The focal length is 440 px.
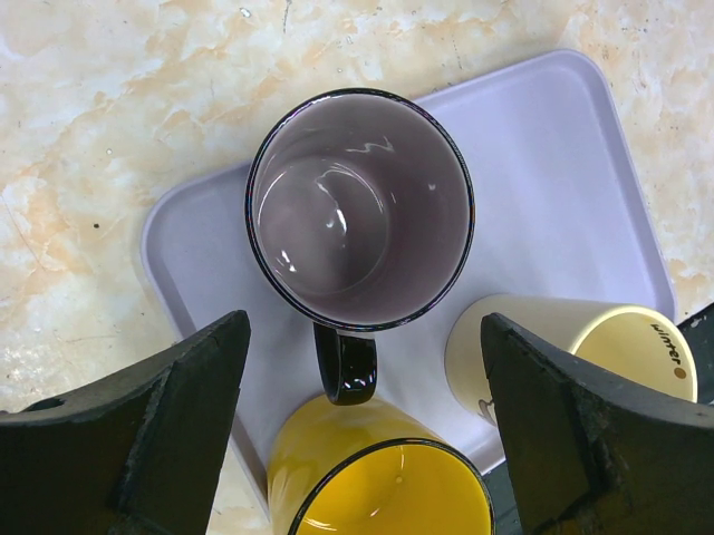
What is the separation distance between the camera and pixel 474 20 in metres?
0.273

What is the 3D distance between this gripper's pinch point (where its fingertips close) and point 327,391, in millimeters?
52

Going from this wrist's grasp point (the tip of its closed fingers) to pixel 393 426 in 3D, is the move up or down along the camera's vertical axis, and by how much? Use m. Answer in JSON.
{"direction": "down", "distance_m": 0.046}

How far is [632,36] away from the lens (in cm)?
31.3

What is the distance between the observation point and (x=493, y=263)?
276mm

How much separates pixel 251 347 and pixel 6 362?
0.362 feet

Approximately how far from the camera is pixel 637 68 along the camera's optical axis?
1.032ft

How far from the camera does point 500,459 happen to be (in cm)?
27.3

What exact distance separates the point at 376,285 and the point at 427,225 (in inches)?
1.86

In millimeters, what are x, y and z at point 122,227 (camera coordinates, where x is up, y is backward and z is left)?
(20, -213, 118)

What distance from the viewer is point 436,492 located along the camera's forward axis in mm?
209

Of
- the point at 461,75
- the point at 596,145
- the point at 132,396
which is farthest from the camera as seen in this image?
the point at 596,145

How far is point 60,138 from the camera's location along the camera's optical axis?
0.205 metres

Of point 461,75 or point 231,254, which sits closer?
point 231,254

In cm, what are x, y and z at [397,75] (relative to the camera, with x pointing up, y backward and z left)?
(11.4, -25.7, -2.1)

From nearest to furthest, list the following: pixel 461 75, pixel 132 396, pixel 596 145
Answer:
pixel 132 396 → pixel 461 75 → pixel 596 145

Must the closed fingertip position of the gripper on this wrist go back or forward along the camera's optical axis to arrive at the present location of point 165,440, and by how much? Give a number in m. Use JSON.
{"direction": "back", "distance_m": 0.060}

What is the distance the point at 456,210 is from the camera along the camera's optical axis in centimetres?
17.6

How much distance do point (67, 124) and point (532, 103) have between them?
0.267 metres

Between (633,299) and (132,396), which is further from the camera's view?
(633,299)

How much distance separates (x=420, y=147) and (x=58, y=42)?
0.587 ft

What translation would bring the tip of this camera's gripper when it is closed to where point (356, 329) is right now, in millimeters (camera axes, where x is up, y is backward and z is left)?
(-3, -9, 3)

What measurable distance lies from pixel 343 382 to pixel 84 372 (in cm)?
13.2

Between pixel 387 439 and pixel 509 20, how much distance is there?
0.268m

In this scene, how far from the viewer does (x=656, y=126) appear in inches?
12.62

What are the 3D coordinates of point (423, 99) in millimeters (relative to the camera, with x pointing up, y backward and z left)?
(100, -257, -36)

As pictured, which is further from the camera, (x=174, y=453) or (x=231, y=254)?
(x=231, y=254)
